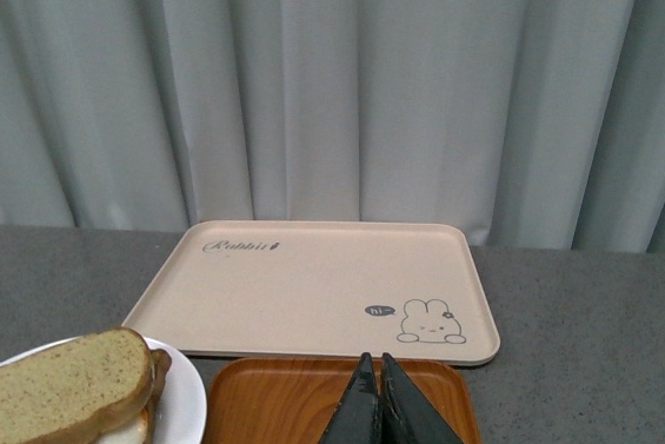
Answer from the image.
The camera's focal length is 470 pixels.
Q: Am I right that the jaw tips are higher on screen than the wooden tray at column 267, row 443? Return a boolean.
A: True
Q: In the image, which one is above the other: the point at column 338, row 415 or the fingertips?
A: The fingertips
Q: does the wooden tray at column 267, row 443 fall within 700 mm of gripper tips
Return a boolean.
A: True
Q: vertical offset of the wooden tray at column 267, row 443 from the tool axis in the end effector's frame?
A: Down: 238 mm
